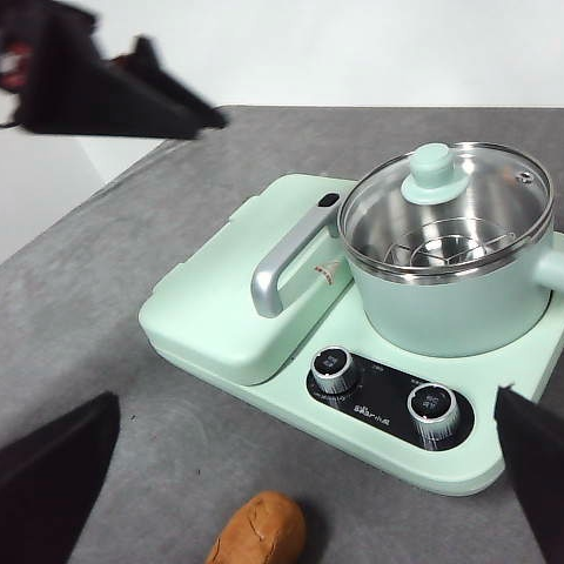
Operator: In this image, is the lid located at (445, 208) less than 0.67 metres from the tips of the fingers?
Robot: yes
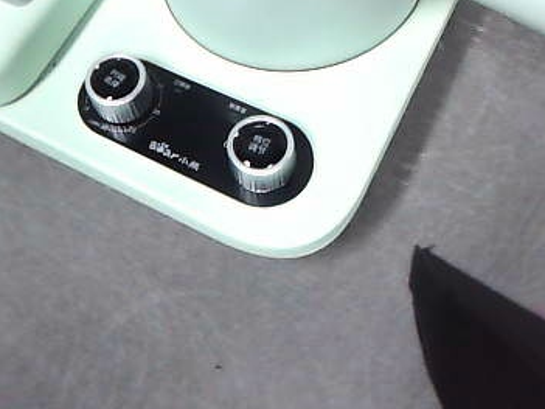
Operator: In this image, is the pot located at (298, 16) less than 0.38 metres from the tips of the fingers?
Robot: yes
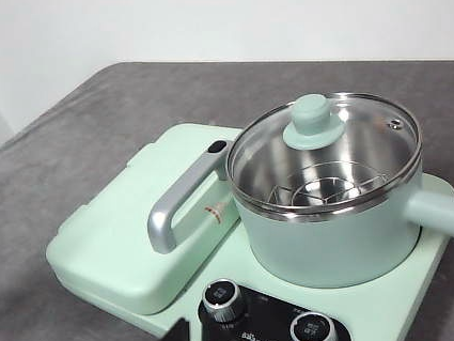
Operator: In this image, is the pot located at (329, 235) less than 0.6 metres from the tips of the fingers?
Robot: yes
